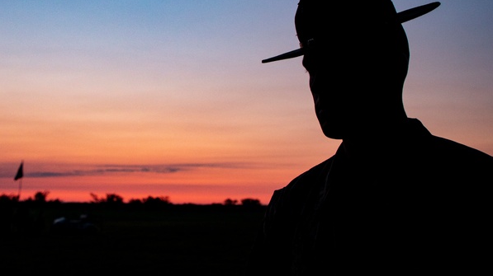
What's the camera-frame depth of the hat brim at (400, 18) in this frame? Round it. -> 112 cm
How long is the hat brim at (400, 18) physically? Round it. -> 36 cm
